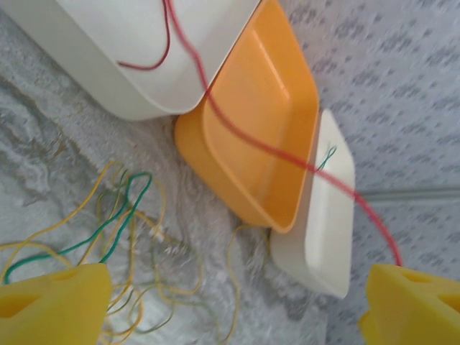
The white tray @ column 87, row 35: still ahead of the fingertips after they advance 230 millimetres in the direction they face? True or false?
false

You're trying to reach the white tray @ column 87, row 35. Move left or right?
Left.

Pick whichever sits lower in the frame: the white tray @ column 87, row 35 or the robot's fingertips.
The robot's fingertips are lower in the frame.

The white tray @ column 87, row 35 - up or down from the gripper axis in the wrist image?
In the picture, up.

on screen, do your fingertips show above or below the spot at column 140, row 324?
In the image, the fingertips are above the spot at column 140, row 324.

